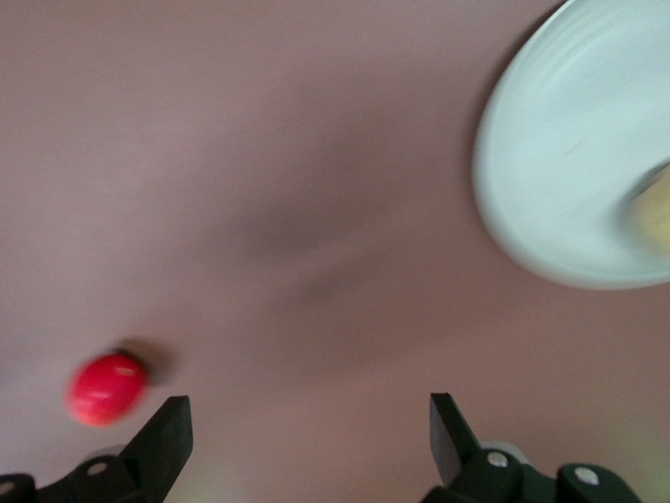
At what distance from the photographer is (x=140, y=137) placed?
34.2 cm

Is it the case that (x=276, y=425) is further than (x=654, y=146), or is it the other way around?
(x=276, y=425)

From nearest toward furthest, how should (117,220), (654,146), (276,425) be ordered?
1. (654,146)
2. (117,220)
3. (276,425)

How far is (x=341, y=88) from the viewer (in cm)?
30.0

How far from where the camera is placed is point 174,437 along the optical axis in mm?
133

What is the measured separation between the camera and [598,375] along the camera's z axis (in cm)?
39.0

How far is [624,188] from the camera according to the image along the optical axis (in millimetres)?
297

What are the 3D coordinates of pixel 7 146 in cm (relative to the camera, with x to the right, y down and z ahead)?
(-30.0, -9.7, 36.5)

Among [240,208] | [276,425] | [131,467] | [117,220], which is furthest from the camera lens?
[276,425]

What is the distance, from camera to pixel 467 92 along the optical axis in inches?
11.35

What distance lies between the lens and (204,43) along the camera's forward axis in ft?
0.981

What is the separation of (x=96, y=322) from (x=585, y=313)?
507mm

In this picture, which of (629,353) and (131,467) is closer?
(131,467)

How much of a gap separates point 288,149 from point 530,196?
0.192 metres

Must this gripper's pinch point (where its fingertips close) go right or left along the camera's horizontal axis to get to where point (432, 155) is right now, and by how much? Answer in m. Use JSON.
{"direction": "right", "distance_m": 0.085}

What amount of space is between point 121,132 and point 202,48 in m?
0.106

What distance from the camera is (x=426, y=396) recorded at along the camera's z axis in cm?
43.7

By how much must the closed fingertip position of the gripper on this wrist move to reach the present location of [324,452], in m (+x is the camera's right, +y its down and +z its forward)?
(-0.006, 0.191, 0.346)

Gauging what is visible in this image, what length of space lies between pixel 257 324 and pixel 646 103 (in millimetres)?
374

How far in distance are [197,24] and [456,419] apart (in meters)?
0.309

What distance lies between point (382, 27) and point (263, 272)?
23.2 cm

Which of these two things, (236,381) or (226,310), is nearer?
(226,310)

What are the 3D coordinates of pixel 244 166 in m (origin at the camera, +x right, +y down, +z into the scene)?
(-0.078, -0.073, 0.341)

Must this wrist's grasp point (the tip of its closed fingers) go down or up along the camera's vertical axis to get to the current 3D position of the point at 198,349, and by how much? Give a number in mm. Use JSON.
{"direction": "down", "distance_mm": 49}

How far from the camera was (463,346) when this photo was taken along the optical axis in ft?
1.305

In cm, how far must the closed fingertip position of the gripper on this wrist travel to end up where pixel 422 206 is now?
21.4

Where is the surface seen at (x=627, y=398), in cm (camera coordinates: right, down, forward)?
(28.8, 14.4, 39.8)
